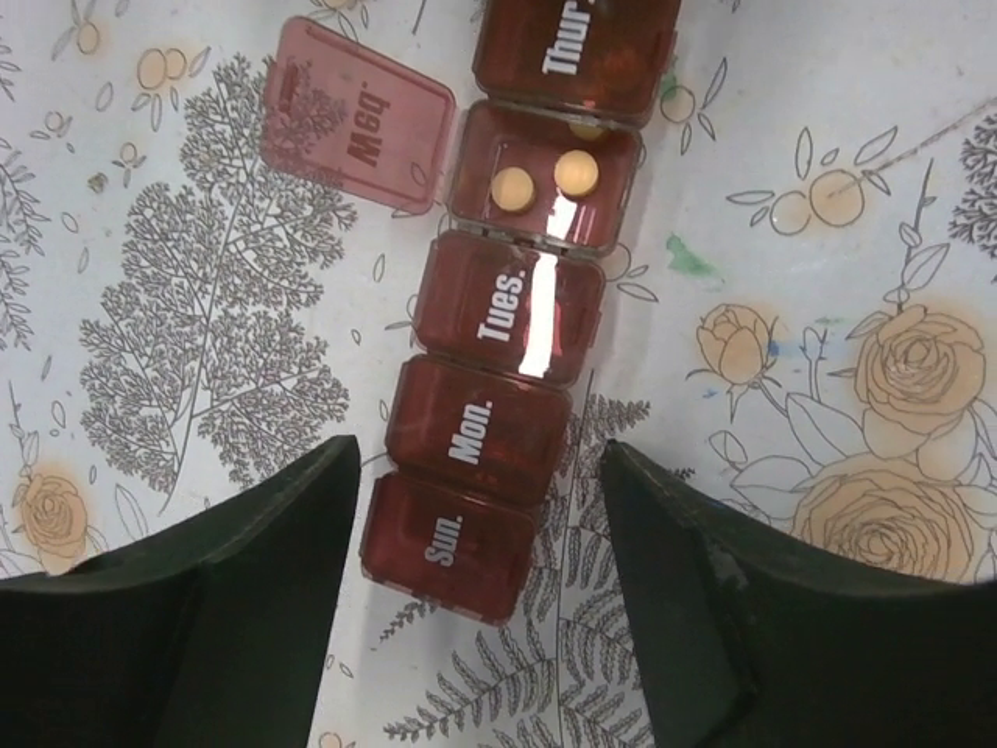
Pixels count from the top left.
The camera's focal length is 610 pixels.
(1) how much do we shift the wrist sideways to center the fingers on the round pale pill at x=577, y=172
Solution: right: 22 millimeters
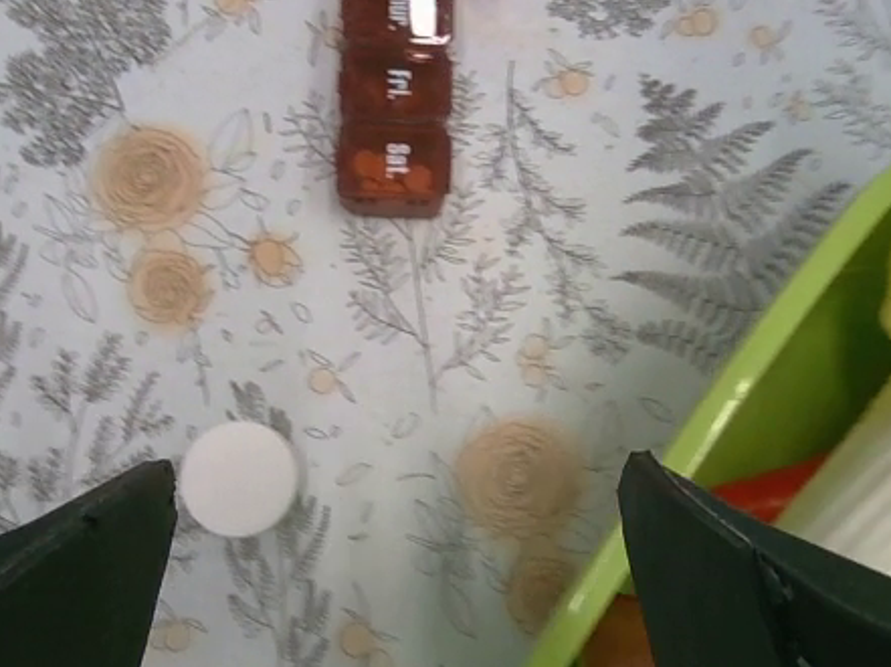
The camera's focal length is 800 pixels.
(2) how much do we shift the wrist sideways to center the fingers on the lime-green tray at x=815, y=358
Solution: right: 147 millimeters
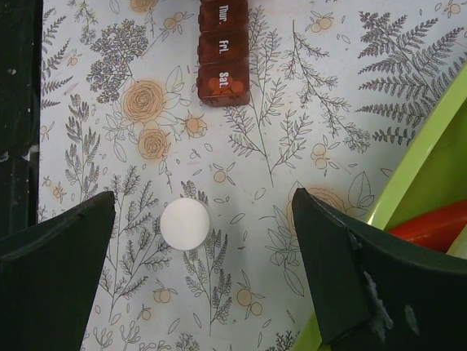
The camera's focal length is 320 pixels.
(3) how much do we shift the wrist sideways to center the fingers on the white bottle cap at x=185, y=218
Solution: left: 14 millimeters
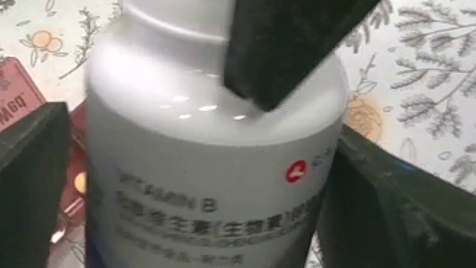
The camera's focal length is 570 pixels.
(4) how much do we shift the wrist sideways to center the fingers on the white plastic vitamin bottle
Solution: right: 4 millimeters
